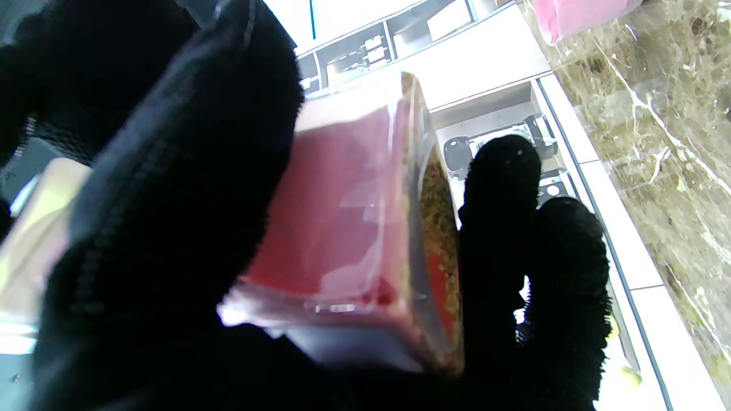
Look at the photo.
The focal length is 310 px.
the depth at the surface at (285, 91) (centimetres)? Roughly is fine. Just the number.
7
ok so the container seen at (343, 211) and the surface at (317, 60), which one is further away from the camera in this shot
surface at (317, 60)
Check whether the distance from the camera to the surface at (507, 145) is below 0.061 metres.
nope
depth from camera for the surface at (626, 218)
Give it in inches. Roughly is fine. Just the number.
21
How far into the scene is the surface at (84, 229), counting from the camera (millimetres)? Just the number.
48
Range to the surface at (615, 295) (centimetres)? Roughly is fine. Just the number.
51
